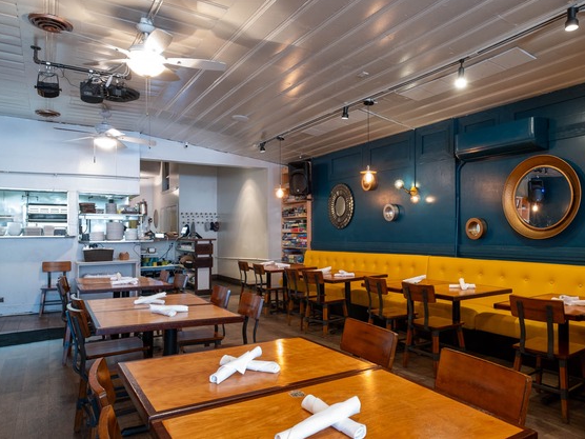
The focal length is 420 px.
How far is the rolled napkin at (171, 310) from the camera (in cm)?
328.7
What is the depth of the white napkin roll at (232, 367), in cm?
181.1
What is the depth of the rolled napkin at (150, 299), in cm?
385.5
